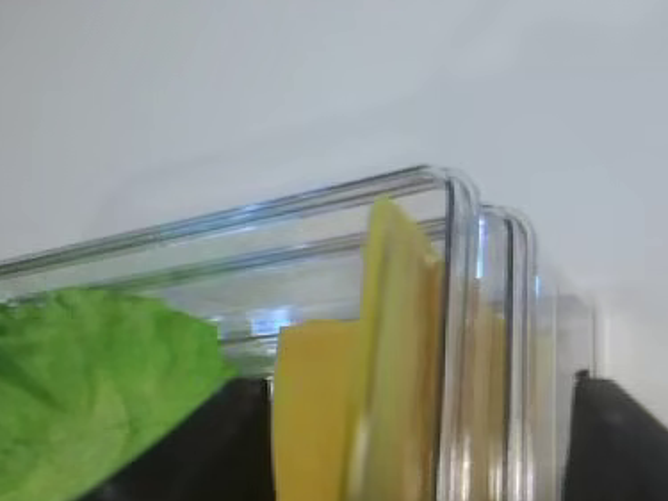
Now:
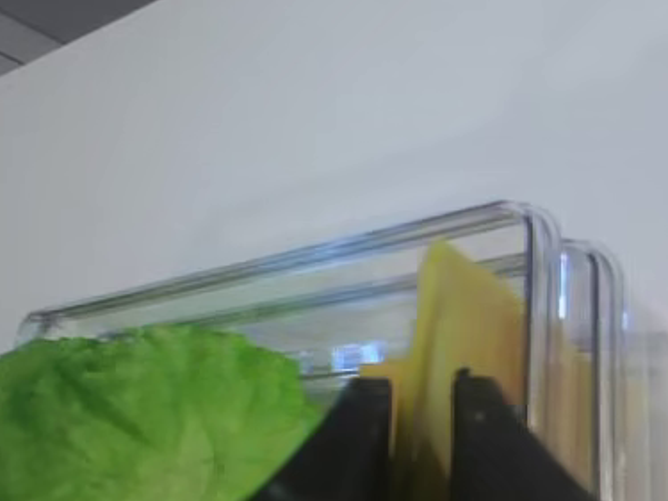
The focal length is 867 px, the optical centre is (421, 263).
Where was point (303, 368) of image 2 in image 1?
[221, 332]
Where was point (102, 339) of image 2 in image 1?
[11, 303]
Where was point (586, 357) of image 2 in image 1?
[501, 318]
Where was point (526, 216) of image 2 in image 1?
[447, 181]
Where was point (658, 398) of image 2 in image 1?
[566, 358]
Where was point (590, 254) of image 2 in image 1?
[506, 218]
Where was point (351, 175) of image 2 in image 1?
[269, 140]
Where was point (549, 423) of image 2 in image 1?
[464, 383]
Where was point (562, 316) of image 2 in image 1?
[478, 279]
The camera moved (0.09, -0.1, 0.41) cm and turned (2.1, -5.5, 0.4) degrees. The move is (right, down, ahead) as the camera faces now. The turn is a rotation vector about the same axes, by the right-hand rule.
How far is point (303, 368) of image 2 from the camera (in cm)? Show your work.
Match in image 1: (221, 332)
Lens distortion: small
With the camera's turn undone = (221, 332) rotated by (-2.1, 5.5, -0.4) degrees = (307, 364)
Shift in x = 307 - 303 = 4 px, too small to triangulate
Depth ≈ 25.0 cm
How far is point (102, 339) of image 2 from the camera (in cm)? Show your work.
Match in image 1: (11, 303)
Lens distortion: small
With the camera's turn undone = (11, 303) rotated by (-2.1, 5.5, -0.4) degrees = (108, 335)
Shift in x = 108 - 102 = 6 px, too small to triangulate
Depth ≈ 26.6 cm
